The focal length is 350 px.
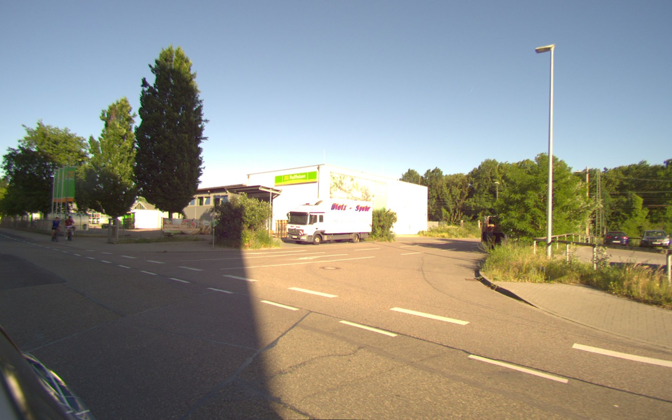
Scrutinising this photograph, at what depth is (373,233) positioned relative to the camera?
34237 mm

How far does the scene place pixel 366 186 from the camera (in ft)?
148

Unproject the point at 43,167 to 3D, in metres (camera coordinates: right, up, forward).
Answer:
(-32.68, 4.62, 39.79)

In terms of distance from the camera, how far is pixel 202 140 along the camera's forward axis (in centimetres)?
2884

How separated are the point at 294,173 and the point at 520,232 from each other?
26787mm

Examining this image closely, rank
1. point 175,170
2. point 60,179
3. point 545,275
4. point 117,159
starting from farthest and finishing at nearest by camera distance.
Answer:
point 60,179 > point 117,159 > point 175,170 > point 545,275

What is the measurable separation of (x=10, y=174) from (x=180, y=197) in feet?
90.2

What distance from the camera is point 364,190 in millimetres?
44586

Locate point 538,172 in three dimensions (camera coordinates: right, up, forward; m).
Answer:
(12.04, 2.04, 20.24)

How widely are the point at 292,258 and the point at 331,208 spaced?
31.1ft

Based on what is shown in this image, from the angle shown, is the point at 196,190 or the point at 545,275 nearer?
the point at 545,275

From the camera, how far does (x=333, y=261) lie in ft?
55.4

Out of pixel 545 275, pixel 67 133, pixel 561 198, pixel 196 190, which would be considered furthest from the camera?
pixel 67 133

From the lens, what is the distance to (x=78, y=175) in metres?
41.8

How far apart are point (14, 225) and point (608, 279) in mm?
70630

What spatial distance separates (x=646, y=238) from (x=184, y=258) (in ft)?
118

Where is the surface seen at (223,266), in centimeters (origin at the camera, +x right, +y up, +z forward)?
(-430, -224, 1395)

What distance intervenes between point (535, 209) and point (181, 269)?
1897 cm

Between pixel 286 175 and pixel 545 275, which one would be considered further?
pixel 286 175

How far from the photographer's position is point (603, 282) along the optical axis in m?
9.14

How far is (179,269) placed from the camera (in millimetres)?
12429

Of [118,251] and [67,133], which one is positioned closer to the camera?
[118,251]

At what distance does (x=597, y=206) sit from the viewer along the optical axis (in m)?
24.4
